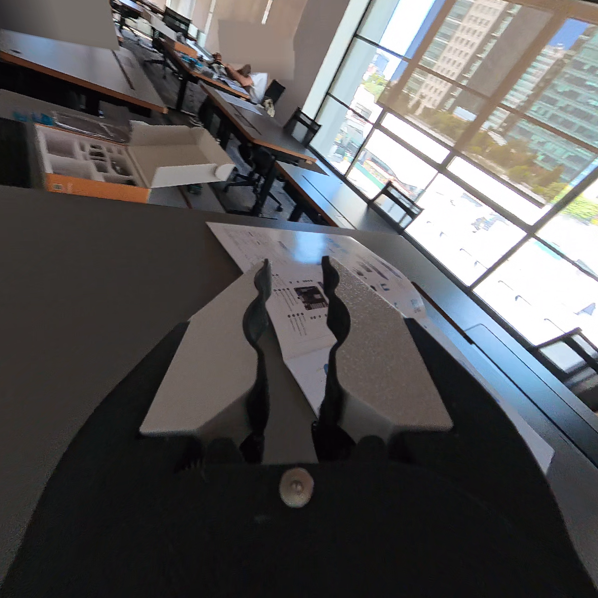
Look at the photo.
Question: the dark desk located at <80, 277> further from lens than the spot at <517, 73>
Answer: No

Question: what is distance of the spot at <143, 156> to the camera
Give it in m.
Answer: Around 1.163 metres

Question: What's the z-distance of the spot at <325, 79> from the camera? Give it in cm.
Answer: Around 430.3 centimetres

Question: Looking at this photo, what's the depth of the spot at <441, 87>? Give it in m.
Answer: Around 3.252 metres

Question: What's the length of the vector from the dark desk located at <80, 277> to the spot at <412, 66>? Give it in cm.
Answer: Around 464.6 centimetres

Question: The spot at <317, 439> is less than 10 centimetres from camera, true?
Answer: No

